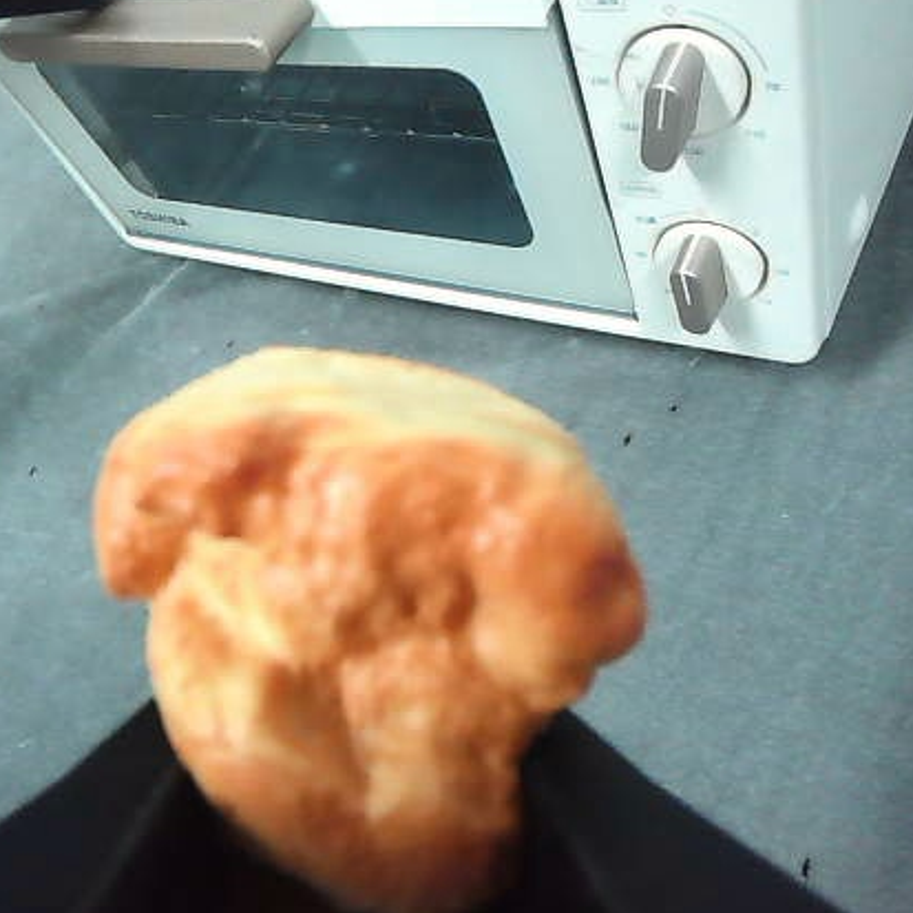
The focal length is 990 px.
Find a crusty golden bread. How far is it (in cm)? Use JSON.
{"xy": [372, 615], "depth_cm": 7.9}
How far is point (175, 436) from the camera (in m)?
0.084
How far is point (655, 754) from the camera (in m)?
0.330
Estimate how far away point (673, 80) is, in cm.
26.6
